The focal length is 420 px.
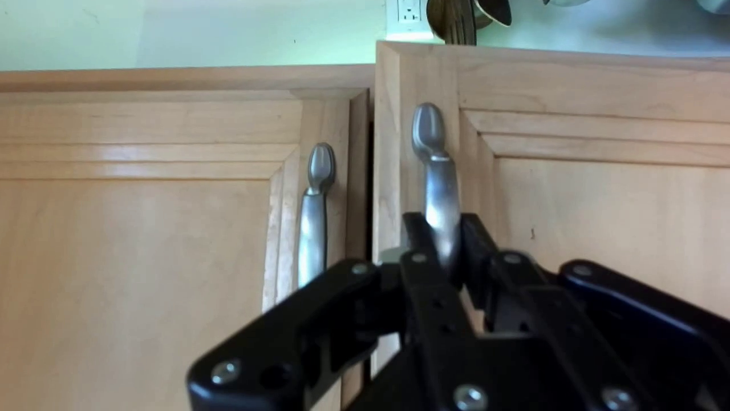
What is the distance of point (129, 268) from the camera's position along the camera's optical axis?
239 millimetres

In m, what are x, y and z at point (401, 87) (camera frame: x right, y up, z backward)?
(0.016, 0.058, -0.202)

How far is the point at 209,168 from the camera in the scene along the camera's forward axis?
0.805 ft

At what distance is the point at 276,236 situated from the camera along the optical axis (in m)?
0.233

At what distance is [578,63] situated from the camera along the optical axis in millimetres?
209

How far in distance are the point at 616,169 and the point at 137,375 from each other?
27.3 cm

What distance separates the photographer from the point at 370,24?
2.067 ft

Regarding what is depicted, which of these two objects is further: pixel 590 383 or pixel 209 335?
pixel 209 335

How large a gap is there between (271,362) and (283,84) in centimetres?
20.8

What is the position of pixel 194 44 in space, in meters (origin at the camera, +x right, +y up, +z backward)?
(-0.266, 0.249, -0.643)

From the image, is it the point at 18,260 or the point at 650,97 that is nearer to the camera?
the point at 650,97

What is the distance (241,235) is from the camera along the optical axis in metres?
0.240

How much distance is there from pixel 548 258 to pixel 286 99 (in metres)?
0.169

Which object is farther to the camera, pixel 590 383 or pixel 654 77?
pixel 654 77

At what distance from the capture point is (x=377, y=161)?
0.652ft

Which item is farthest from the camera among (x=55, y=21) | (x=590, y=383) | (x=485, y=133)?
(x=55, y=21)

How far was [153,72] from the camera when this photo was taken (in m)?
0.279

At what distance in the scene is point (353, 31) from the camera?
63.0 cm

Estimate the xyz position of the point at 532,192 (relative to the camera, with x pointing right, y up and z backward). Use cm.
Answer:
(8.2, 0.7, -21.0)

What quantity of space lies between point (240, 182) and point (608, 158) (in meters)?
0.200

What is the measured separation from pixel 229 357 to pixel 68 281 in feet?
0.692

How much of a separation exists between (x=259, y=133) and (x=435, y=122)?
0.107 metres

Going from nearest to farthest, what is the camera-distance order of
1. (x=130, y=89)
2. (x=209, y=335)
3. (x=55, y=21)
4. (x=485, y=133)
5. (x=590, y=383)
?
1. (x=590, y=383)
2. (x=485, y=133)
3. (x=209, y=335)
4. (x=130, y=89)
5. (x=55, y=21)
